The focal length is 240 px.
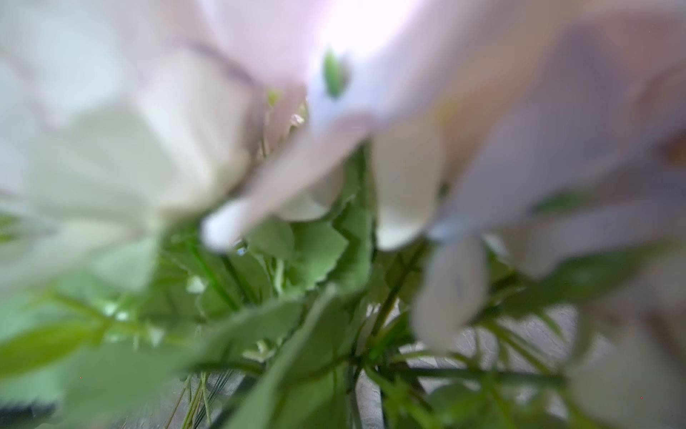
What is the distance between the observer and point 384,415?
0.085m

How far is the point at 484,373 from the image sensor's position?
2.96 inches

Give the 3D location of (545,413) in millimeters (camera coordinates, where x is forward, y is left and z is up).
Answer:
(67, -61, -53)

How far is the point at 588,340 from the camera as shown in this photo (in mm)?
73

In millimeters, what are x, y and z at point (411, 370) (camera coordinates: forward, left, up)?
(93, -34, -58)

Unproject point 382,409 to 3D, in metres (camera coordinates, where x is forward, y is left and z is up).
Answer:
(0.091, -0.022, -0.071)

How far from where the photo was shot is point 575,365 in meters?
0.069

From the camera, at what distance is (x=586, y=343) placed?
0.242 ft

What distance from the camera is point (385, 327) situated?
3.47 inches

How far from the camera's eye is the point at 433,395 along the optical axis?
0.074 metres

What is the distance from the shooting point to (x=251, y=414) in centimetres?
5.9

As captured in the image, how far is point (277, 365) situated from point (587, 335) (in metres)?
0.095

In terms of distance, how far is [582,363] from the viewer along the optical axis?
0.232 feet

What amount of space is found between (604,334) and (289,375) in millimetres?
94
